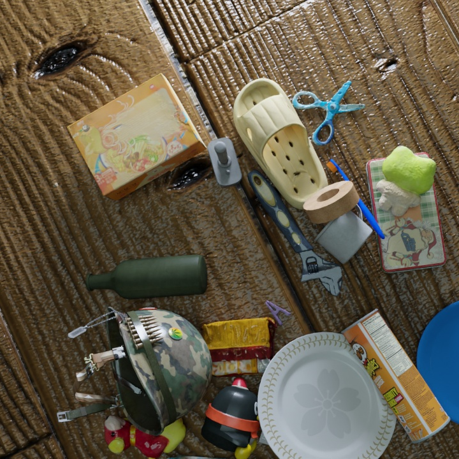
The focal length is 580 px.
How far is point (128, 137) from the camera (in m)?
1.012
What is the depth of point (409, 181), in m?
0.973
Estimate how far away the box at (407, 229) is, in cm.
103.7
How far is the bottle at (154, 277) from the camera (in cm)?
103.3
